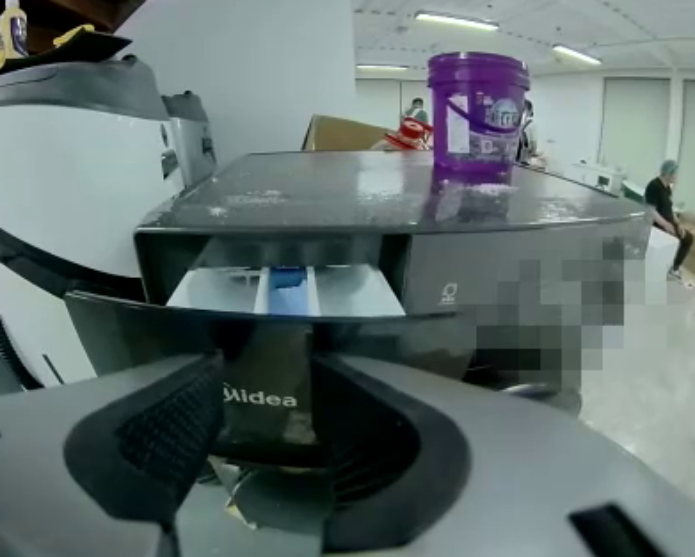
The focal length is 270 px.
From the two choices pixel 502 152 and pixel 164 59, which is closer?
pixel 502 152

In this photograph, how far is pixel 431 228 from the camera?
0.190m

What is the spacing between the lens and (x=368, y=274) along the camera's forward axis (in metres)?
0.214

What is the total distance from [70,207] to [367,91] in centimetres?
628.4

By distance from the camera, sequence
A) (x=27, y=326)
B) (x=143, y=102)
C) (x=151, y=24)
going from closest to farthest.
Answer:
(x=27, y=326) < (x=143, y=102) < (x=151, y=24)

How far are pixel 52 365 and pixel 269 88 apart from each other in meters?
1.534

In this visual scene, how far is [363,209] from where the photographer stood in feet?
0.716

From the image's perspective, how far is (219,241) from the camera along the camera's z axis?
17.6cm

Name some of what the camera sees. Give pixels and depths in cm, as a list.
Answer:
- purple bucket (473,114): 35.7 cm
- washing machine (409,196): 25.9 cm
- detergent drawer (281,292): 19.5 cm

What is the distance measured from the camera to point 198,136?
3.074 feet

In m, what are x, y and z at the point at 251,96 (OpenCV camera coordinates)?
(-0.481, -0.991, 1.179)

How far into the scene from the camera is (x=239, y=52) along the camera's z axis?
104.1cm

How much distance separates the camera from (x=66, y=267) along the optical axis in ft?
0.876

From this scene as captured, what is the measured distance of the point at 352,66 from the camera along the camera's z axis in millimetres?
1312

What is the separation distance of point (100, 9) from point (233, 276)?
71.71 inches

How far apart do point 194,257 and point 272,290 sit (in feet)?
0.221

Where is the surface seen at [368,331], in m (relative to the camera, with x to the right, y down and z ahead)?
(0.009, 0.023, 0.121)

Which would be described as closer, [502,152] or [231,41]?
[502,152]
